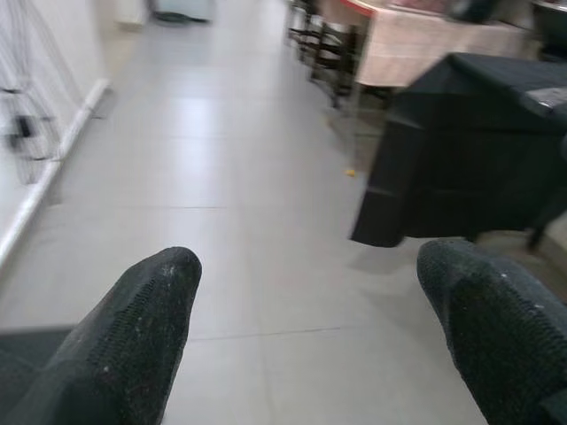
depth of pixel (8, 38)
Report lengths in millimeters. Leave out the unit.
932
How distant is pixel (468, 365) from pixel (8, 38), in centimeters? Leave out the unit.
124.6
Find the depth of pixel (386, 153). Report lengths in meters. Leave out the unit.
0.874
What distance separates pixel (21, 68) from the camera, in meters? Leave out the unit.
1.002
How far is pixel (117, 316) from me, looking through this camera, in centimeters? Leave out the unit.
6.7
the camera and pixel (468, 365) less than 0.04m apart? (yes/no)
No.
